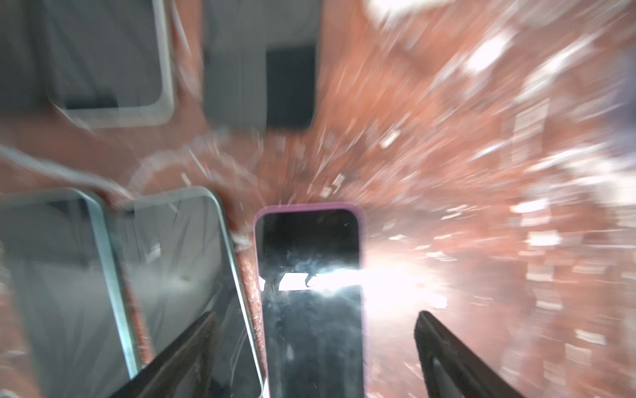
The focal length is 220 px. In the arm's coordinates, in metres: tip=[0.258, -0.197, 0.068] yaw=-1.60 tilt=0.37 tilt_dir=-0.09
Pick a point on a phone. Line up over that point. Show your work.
Phone: pixel (308, 238)
Going straight down, the gripper lands at: (314, 264)
Error right in the picture ~ -0.005 m
Error up in the picture ~ 0.018 m
Picture right, in the arm's axes = (cos(yaw), sin(yaw)) = (cos(-1.60), sin(-1.60)) = (-0.029, -1.000)
Picture up, in the arm's axes = (-sin(yaw), cos(yaw)) = (1.000, -0.029)
Move = error right * picture right + error up * picture up = -0.005 * (-0.029, -1.000) + 0.018 * (1.000, -0.029) = (0.018, 0.004) m
Goal = tip + move = (0.258, -0.197) + (0.018, 0.004) = (0.276, -0.193) m
Distance to move = sqrt(0.018**2 + 0.004**2) = 0.018 m
Already lined up (within 0.02 m)? 0.018 < 0.02, so yes
